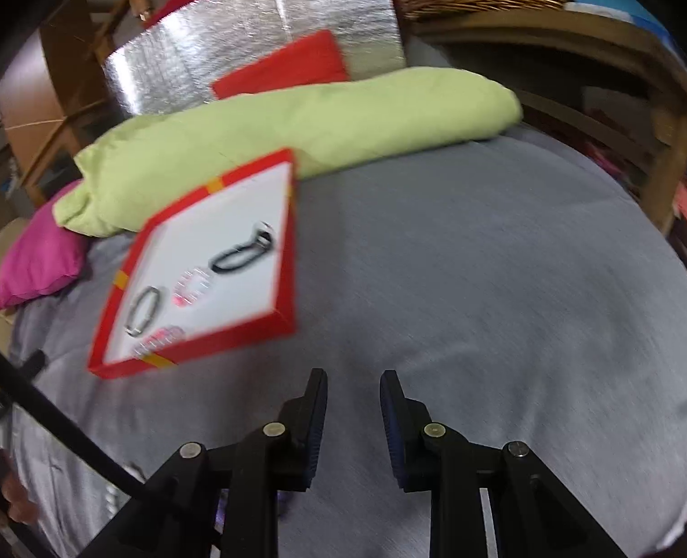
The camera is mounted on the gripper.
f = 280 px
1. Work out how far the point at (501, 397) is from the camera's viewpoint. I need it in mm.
124 mm
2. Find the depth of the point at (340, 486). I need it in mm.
115 mm
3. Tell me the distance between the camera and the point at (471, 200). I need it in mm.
248 mm
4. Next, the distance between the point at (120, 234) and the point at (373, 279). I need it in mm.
523 mm
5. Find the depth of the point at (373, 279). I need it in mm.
205 mm
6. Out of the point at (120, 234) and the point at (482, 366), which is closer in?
the point at (482, 366)
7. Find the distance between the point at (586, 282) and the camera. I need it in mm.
155 mm
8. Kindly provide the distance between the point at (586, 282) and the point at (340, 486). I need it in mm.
222 mm
